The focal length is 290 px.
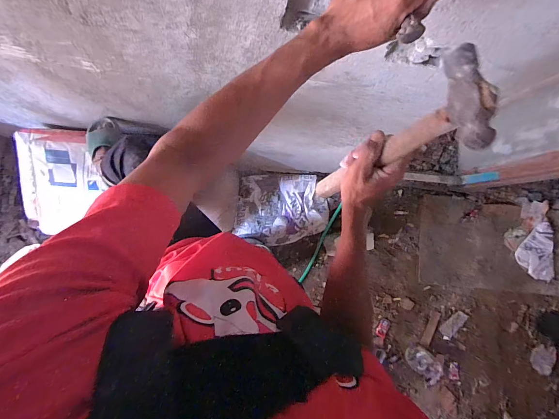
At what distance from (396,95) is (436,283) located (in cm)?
151.6

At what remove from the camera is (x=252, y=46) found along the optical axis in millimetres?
609

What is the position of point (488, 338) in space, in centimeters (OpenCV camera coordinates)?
(133.5, 82.5, 185.4)

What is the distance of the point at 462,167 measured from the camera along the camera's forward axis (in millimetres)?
1852

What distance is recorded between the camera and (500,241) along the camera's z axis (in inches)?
77.72

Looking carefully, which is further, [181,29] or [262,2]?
[181,29]

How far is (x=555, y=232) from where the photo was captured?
200.5 centimetres

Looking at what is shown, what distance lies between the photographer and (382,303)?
6.040ft

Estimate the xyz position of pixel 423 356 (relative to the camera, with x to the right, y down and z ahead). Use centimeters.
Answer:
(89.8, 91.9, 181.5)

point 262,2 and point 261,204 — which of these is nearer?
point 262,2

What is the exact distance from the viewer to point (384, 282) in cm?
184.3

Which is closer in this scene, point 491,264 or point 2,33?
point 2,33

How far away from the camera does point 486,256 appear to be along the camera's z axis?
6.439 feet

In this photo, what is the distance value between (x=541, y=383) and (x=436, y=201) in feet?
4.613

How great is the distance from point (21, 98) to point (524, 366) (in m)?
3.026

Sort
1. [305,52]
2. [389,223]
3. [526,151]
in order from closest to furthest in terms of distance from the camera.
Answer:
[305,52] < [526,151] < [389,223]

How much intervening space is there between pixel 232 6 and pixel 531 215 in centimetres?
234.1

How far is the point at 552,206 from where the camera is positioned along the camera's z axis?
78.16 inches

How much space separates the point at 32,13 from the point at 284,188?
1.373m

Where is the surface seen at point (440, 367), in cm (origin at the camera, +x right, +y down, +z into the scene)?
(98.6, 97.4, 178.1)

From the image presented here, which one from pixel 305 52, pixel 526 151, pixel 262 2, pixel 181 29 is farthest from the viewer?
pixel 526 151

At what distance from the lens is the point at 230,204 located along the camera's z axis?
5.344 feet

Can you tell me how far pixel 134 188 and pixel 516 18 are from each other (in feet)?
2.030
